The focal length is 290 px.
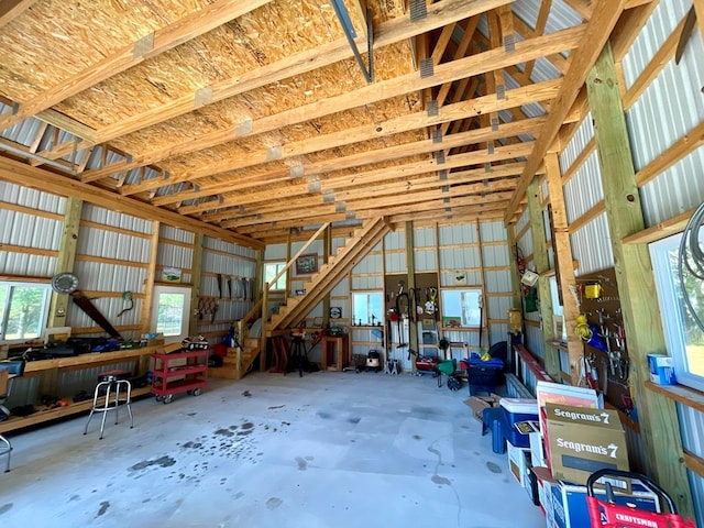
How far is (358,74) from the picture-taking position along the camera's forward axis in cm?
309

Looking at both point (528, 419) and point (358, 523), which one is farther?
point (528, 419)

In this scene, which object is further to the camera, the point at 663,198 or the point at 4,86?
the point at 4,86

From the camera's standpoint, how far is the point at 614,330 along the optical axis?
2539 millimetres

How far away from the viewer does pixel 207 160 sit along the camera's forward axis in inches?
197

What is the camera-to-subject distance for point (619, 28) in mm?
2242

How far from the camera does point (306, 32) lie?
2586 mm

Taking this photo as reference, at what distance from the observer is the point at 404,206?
724cm

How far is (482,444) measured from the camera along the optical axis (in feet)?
12.0

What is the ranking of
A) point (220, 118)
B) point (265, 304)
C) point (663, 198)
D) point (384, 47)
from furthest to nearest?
1. point (265, 304)
2. point (220, 118)
3. point (384, 47)
4. point (663, 198)

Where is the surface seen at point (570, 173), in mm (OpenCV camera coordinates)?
(2628, -1092, 3525)

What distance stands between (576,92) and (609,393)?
9.30 ft

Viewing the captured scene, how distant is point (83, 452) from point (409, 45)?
576cm

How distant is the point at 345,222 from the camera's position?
368 inches

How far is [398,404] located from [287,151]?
4668 mm

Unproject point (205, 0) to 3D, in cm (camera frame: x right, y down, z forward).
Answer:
(-117, -210, 234)

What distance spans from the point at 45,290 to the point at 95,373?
179 centimetres

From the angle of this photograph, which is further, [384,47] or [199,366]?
[199,366]

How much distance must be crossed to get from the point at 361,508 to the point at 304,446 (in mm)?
1343

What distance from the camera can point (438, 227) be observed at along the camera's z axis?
27.9 ft

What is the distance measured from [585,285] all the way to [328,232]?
24.2 ft

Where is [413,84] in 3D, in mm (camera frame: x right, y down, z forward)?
(635, -1871, 3047)

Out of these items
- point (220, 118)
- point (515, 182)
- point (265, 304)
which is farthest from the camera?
point (265, 304)
